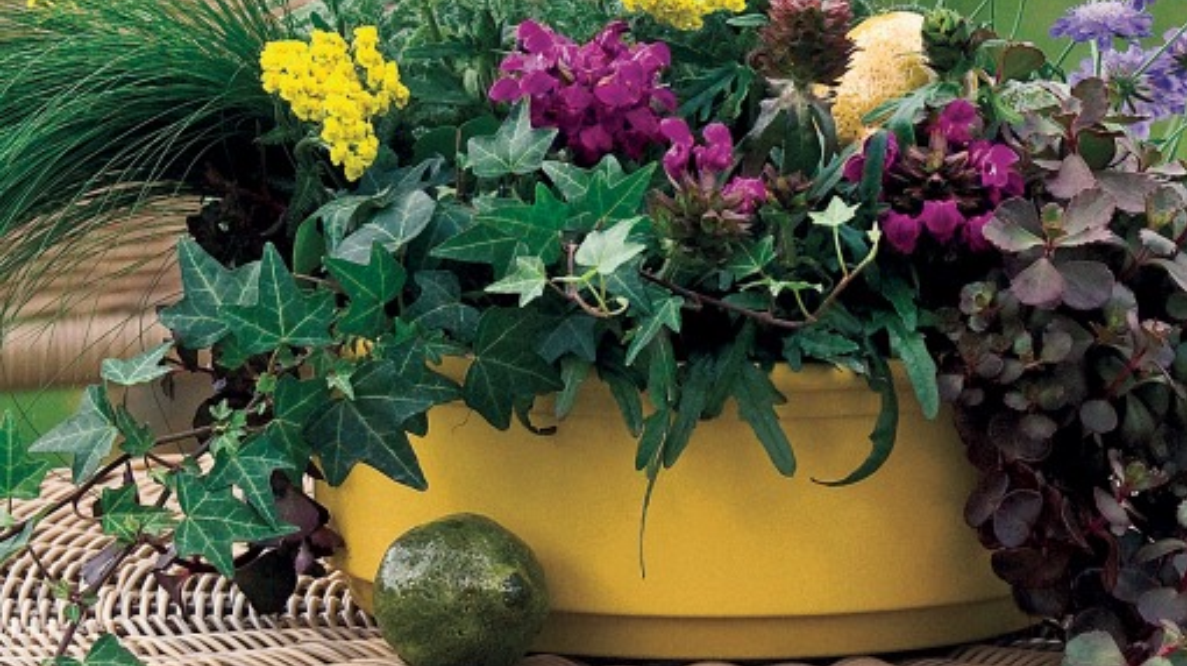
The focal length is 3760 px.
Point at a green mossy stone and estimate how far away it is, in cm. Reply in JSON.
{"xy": [459, 597], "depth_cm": 153.6}
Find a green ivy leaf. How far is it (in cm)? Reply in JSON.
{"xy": [510, 234], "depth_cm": 151.1}
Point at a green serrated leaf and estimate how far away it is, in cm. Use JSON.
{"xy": [764, 415], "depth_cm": 151.6}
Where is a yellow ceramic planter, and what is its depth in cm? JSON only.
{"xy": [711, 529], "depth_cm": 156.2}
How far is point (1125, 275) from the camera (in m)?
1.55
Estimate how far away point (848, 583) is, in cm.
157.4
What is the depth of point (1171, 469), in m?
1.56
